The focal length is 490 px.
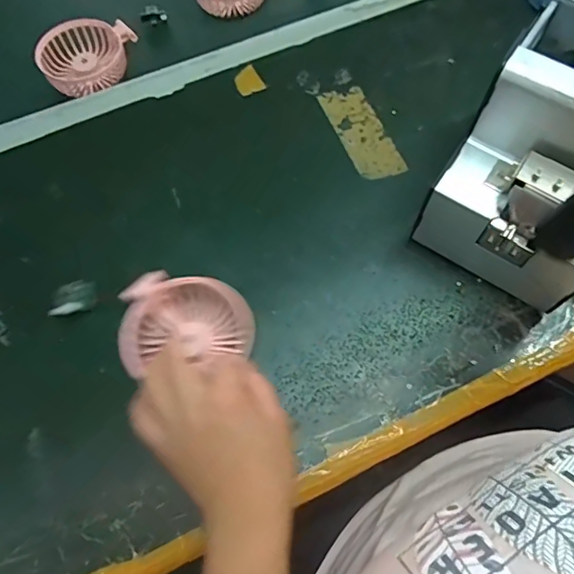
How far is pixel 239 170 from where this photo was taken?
0.455m

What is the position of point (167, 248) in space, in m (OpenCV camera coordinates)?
(-0.103, -0.034, 0.426)

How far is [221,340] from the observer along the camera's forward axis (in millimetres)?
384

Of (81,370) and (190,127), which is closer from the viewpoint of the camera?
(81,370)

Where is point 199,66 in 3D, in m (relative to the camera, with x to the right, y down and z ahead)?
(-0.092, -0.231, 0.516)

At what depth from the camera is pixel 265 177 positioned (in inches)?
17.76

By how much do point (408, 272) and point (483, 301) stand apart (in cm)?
6.5

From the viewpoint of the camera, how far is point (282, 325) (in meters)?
0.400

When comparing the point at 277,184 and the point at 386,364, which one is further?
the point at 277,184

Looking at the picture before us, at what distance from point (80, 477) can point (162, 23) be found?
1.608 ft

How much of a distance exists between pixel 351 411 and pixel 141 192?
10.55 inches

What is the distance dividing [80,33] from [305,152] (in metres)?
0.292

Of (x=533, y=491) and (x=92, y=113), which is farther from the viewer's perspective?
(x=92, y=113)

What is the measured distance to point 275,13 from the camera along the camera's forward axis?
1.911 feet

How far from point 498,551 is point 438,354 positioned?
16.5 centimetres

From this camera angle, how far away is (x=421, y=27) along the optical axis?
52.4 centimetres

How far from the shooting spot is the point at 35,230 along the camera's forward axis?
17.08 inches

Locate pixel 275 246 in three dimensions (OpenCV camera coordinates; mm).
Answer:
(-10, -35, 420)

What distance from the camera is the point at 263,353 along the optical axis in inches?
15.41

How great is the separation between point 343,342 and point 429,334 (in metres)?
0.069

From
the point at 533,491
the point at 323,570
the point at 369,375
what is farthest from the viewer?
the point at 323,570

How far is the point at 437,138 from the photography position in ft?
1.529

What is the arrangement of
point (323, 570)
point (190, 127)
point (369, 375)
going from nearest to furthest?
point (369, 375) → point (323, 570) → point (190, 127)
